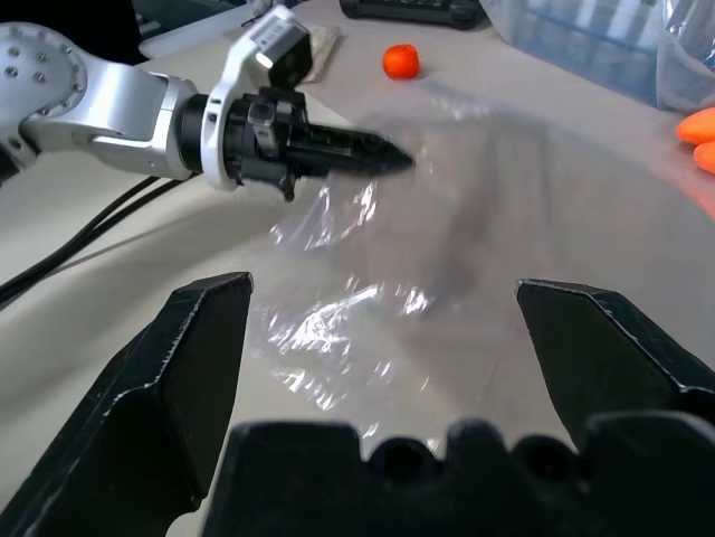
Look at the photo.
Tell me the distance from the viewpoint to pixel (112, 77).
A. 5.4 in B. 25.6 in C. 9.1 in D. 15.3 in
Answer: C
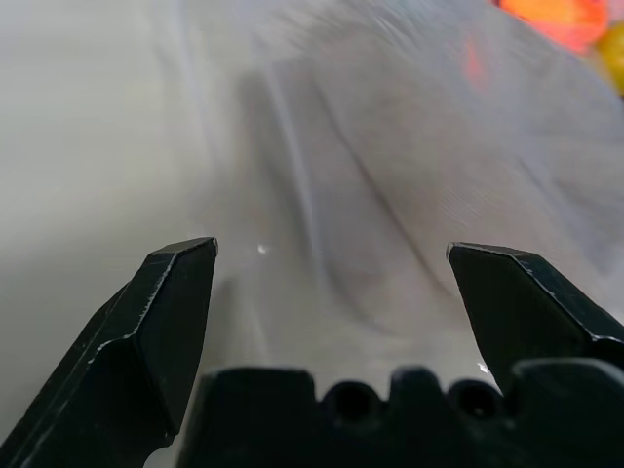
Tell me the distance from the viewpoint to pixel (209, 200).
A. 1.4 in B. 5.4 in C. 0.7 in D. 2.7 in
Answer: B
